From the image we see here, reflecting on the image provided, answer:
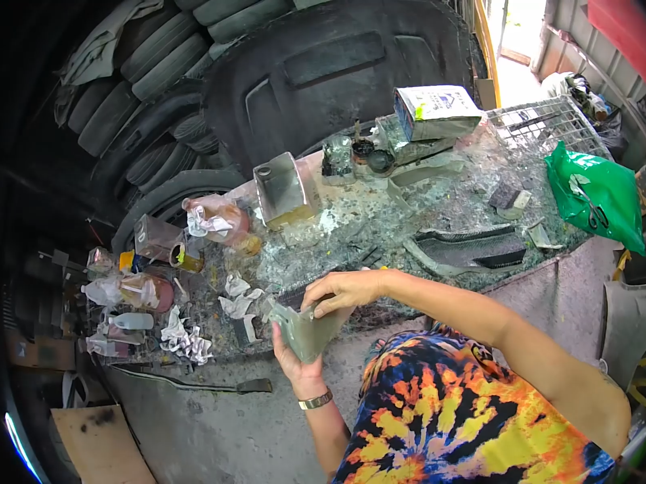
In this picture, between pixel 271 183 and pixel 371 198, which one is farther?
pixel 271 183

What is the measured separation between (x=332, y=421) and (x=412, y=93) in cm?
84.7

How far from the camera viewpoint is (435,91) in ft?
2.01

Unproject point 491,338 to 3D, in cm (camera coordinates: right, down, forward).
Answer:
(25.3, 14.7, 29.0)

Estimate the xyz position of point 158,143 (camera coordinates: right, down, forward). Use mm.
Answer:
(-1331, -785, 1550)

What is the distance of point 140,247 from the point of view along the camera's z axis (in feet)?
2.75

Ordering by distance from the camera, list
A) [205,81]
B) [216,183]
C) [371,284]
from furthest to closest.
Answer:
[216,183]
[205,81]
[371,284]

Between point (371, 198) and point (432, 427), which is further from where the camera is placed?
point (371, 198)

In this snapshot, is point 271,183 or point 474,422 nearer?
point 474,422

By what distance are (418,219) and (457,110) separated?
1.227ft

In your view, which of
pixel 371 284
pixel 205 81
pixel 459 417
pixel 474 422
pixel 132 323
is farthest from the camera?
pixel 205 81

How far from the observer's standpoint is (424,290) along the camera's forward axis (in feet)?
1.11

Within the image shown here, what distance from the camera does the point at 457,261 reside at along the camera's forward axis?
60.8 cm

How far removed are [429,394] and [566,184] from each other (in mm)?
879

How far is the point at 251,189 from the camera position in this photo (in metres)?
1.01

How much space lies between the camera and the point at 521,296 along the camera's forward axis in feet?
3.76

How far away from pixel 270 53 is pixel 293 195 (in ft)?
2.97

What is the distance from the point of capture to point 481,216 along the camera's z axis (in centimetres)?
66.2

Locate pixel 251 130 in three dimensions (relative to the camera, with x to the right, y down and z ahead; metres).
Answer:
(-0.463, -0.713, 1.422)

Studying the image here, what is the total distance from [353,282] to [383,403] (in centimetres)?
19.0

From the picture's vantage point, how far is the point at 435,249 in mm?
659

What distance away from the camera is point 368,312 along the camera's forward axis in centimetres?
70.3

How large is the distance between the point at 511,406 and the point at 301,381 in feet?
1.06
